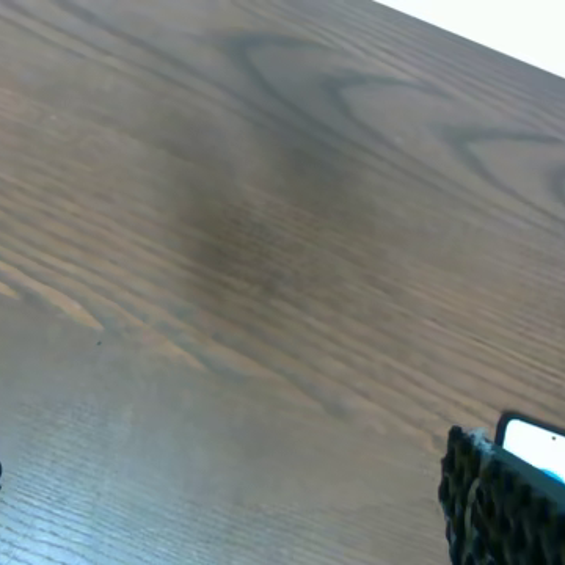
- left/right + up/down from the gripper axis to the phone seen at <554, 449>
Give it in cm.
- Move 23.4cm right and 18.9cm down.
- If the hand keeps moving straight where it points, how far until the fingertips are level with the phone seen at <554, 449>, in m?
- About 0.197m, forward only.
